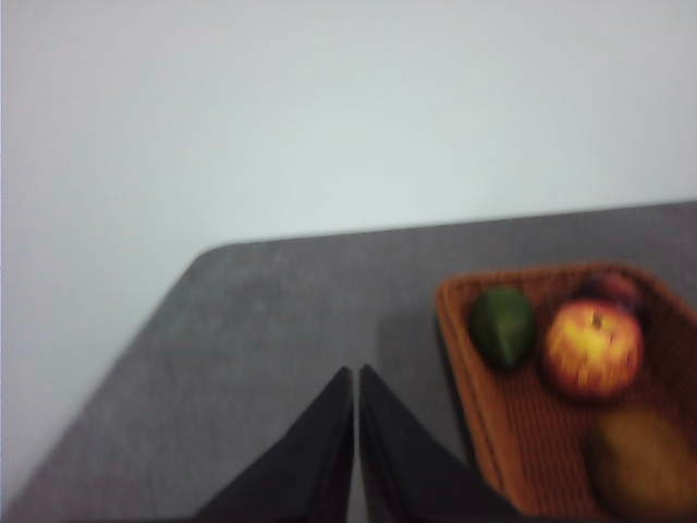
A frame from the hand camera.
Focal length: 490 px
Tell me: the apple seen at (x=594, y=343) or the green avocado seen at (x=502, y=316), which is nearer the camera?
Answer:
apple
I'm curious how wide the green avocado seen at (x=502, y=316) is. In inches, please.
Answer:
2.1
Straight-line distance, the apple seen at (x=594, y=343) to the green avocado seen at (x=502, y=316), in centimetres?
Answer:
7.8
